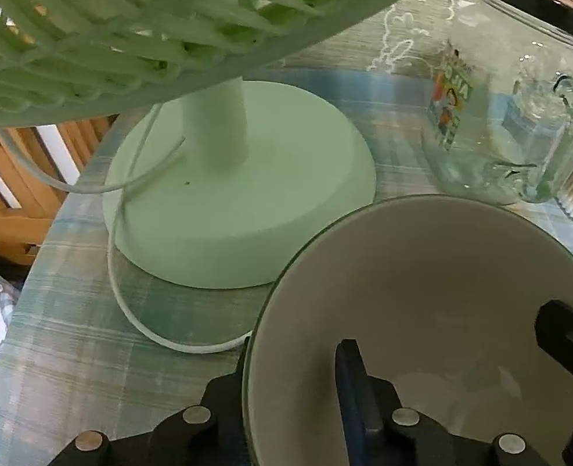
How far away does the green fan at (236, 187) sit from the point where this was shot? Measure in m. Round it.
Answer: 0.18 m.
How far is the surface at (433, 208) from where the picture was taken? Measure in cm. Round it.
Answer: 11 cm.
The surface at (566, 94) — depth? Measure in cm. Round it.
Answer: 12 cm.
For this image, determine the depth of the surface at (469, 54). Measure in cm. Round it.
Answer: 15 cm.
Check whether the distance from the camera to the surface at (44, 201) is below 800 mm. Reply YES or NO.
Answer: YES.
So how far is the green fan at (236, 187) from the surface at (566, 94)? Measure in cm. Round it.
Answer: 17 cm.
